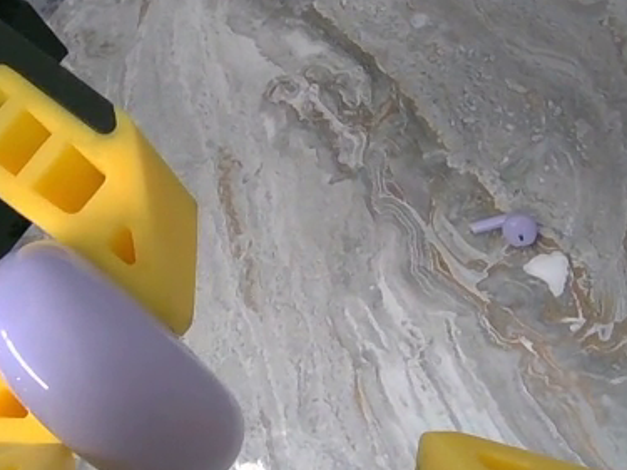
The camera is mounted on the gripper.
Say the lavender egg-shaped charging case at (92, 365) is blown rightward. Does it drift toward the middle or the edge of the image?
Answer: the middle
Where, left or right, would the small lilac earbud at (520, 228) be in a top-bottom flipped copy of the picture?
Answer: right
